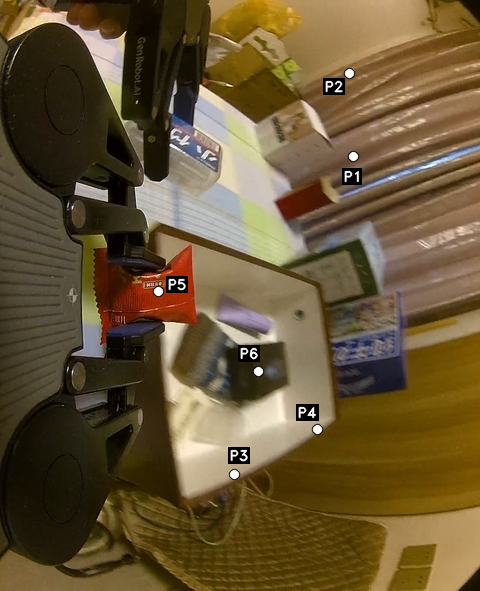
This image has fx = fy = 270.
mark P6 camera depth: 364 mm
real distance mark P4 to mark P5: 366 mm
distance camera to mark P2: 1370 mm
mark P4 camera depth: 375 mm
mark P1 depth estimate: 1398 mm
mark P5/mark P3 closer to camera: Mark P5
